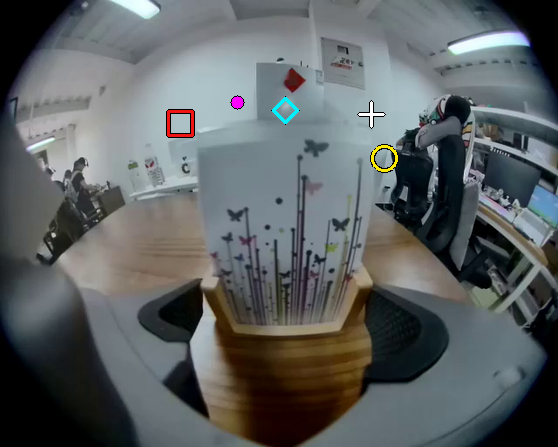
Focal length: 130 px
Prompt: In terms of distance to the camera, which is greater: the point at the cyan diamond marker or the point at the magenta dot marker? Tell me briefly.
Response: The farther one is the point at the magenta dot marker.

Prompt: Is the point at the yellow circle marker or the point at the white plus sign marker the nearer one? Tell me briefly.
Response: That would be the point at the white plus sign marker.

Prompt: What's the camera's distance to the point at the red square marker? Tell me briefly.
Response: Maybe 1.175 m.

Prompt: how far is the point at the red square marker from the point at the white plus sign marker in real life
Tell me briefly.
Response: approx 2.256 m

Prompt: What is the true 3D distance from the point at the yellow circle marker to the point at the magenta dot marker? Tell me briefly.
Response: Best guess: 1.850 m.

